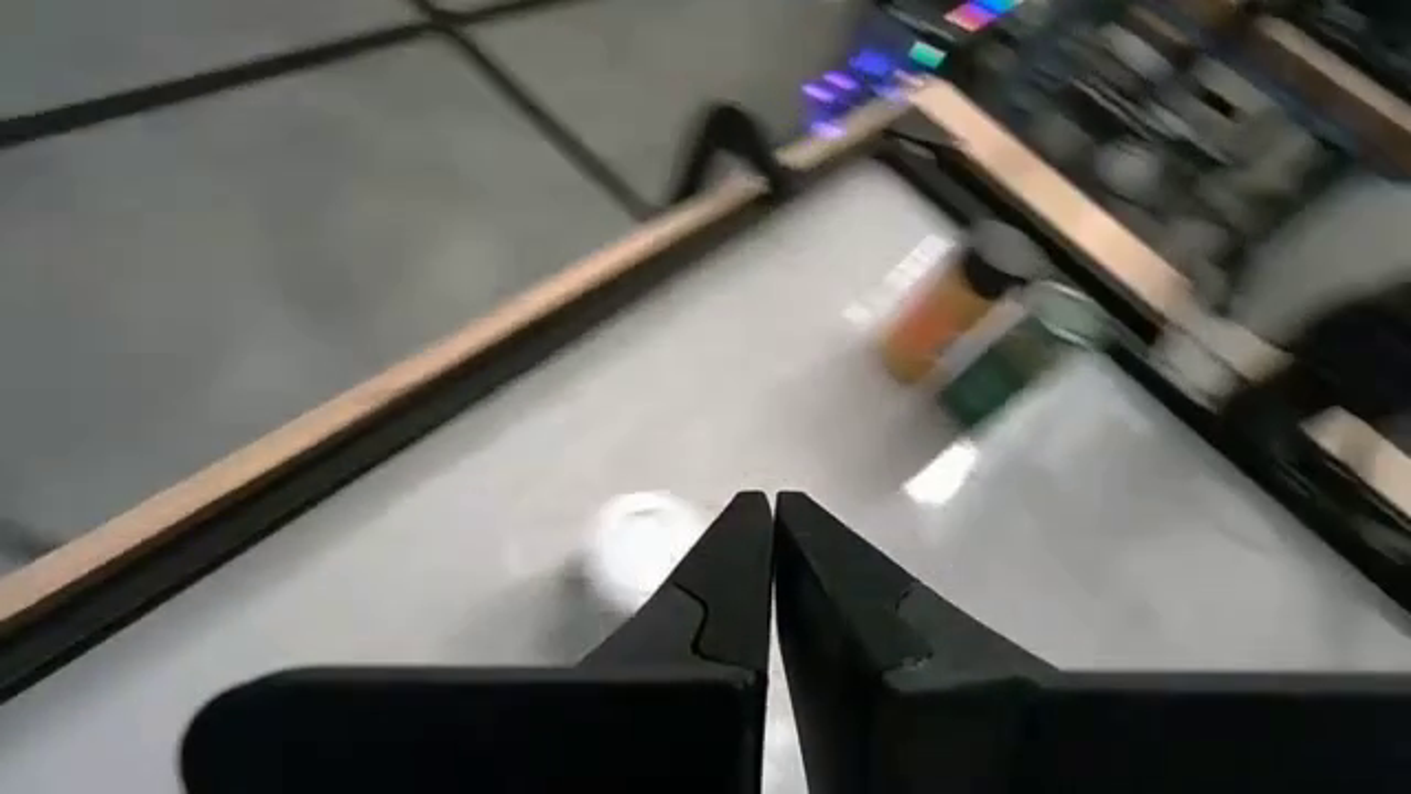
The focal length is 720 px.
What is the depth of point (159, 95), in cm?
149.6
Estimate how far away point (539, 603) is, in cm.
33.7
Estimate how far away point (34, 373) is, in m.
1.136
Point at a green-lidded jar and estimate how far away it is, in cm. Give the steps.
Pixel: (1061, 323)
Opposite edges: (941, 396), (1090, 299)
Span in pixels = √((1090 − 941)² + (396 − 299)²) = 178 px
Real span ≈ 10.7 cm
Distance from the camera = focal length × real span ÷ span in pixels = 720 × 10.7 ÷ 178 = 43.3 cm
